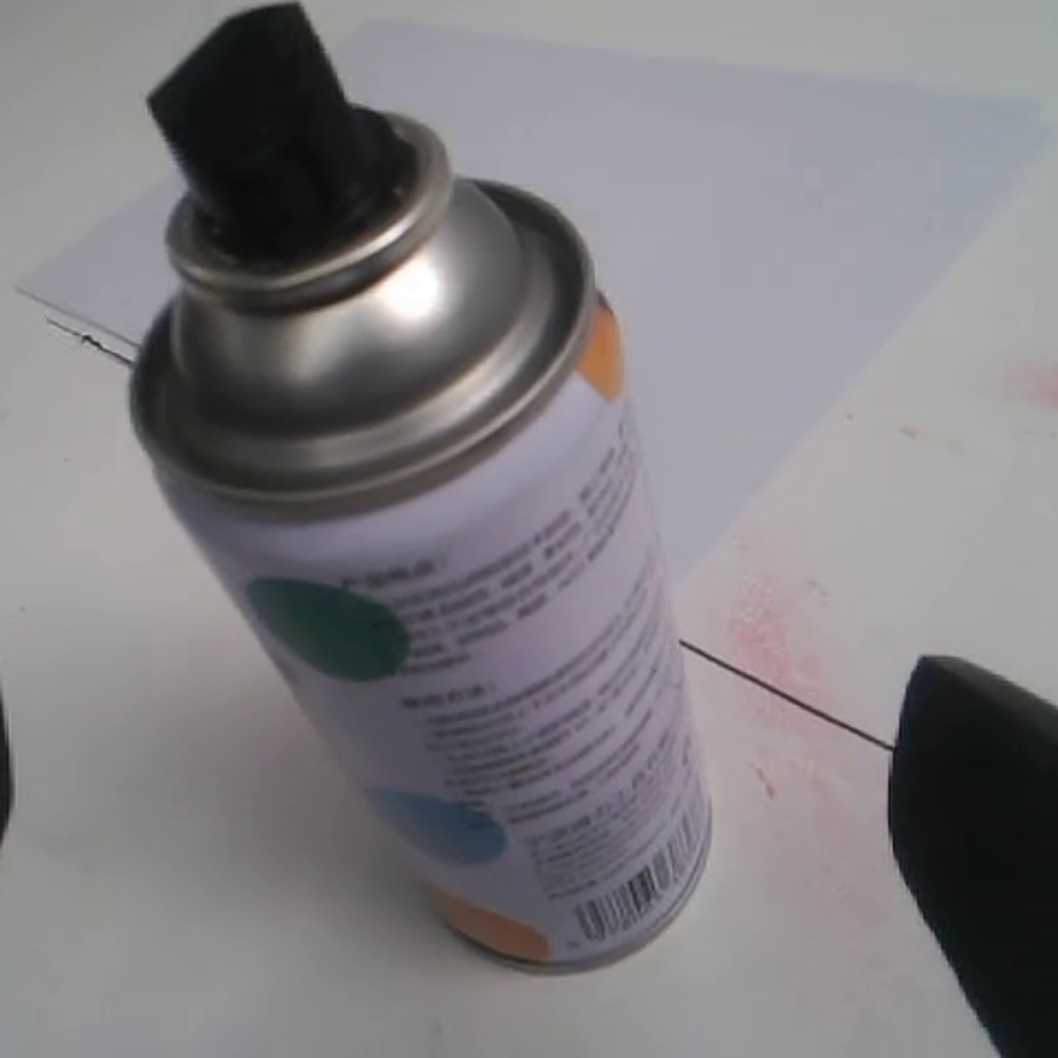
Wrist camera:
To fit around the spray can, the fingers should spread 0.06 m.
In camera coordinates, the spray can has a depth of 0.11 m.
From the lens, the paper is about 0.34 m away.
